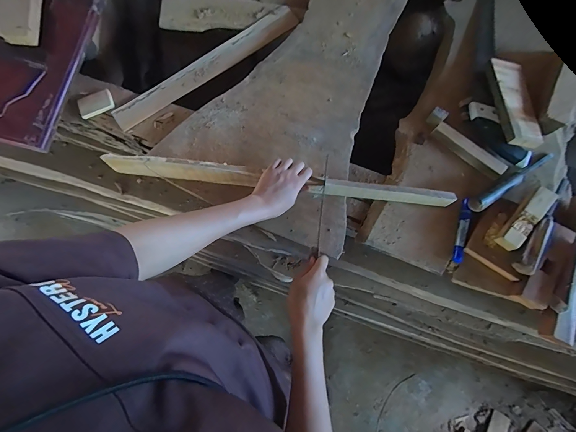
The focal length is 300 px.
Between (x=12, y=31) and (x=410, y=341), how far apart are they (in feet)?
5.14

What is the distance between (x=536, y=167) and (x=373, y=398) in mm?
1110

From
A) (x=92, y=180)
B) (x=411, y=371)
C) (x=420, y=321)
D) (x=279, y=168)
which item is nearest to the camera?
(x=279, y=168)

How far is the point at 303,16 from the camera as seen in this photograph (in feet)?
2.43

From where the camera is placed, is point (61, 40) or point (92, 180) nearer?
point (61, 40)

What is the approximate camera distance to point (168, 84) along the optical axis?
28.47 inches

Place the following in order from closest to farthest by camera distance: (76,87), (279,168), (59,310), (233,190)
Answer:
1. (59,310)
2. (279,168)
3. (233,190)
4. (76,87)

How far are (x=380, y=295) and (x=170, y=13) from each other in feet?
2.85

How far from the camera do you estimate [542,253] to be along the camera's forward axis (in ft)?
1.80

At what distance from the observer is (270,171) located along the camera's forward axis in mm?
559

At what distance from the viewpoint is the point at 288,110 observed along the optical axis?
0.68 metres

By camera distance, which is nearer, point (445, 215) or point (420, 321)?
point (445, 215)

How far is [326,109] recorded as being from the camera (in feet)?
2.21

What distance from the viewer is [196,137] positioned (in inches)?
26.31

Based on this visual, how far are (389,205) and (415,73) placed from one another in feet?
1.50

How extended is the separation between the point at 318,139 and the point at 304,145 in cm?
3.4

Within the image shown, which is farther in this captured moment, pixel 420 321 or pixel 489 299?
pixel 420 321

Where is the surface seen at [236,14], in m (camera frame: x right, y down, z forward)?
(-0.129, -0.509, 0.761)

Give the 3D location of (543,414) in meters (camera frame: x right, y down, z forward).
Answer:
(1.129, 0.875, 1.328)

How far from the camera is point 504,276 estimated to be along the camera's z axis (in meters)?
0.57

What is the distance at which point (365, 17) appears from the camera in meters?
0.73

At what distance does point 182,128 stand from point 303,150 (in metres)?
0.28

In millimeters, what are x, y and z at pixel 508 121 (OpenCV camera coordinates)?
(459, -196, 625)
